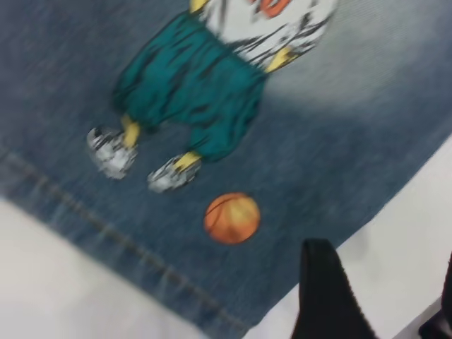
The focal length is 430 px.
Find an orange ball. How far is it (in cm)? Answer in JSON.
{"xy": [233, 215], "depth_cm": 22.4}
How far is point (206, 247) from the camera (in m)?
0.23
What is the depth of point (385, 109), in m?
0.23
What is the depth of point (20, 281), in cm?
21.2
